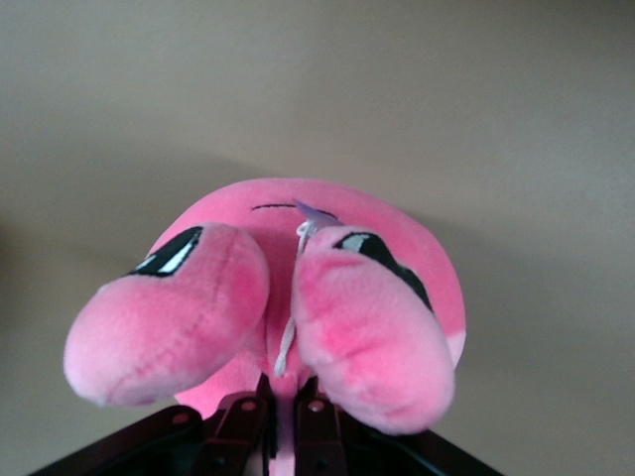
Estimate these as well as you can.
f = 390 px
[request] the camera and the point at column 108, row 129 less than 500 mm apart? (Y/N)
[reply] Y
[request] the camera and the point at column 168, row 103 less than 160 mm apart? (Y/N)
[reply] N
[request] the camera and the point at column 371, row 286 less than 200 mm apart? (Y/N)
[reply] Y
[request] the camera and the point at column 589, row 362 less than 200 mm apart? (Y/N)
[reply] N
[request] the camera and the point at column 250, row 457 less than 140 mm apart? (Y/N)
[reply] Y
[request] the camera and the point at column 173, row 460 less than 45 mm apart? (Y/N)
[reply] N
